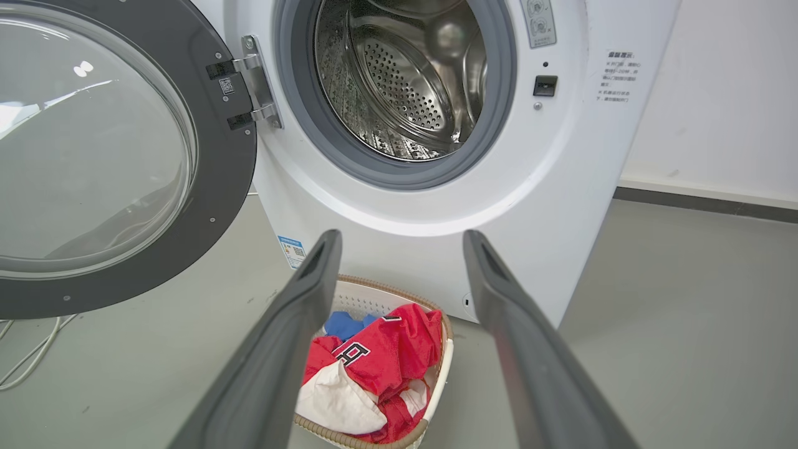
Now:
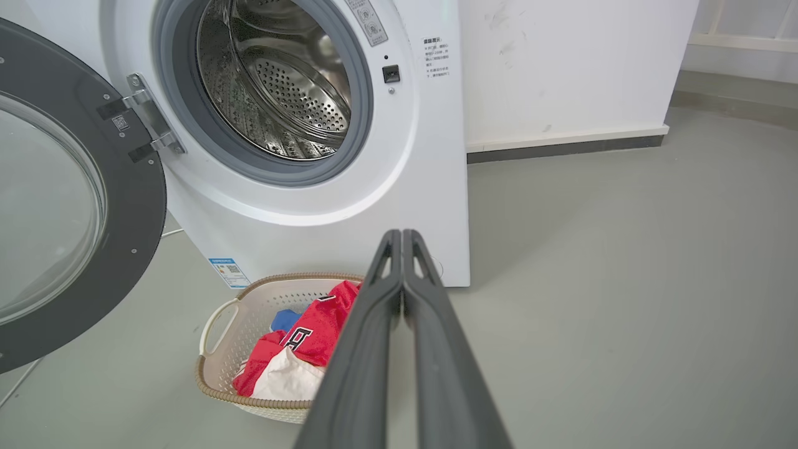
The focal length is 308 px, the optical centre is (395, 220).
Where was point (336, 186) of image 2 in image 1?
[431, 198]
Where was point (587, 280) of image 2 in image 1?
[696, 374]
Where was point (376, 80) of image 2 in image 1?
[522, 89]
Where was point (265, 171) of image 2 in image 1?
[356, 163]
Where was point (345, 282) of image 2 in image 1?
[414, 304]
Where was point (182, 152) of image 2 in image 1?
[279, 127]
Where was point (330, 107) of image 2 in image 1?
[431, 103]
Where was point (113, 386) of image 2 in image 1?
[164, 337]
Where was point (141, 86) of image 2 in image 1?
[254, 50]
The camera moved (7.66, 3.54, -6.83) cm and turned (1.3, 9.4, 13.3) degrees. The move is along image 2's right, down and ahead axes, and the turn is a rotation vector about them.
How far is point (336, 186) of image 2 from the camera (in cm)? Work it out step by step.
Match in image 1: (431, 198)
Lens distortion: small
Corrected for the turn = (431, 198) rotated by (-1.3, -9.4, -13.3) degrees = (376, 203)
Shift in x = 376 - 336 = 40 px
Pixels from centre = 376 - 395 = -19 px
Depth = (focal length * move right - pixels from centre * move ahead) / shift = (308 * 7.66 - (-19) * (-6.83)) / 40 = (2359.28 - 129.77) / 40 = 2229.51 / 40 = 55.7 cm
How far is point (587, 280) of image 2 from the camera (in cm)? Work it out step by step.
Match in image 1: (696, 374)
Lens distortion: too large to triangulate
Depth by eye ~ 66.9 cm
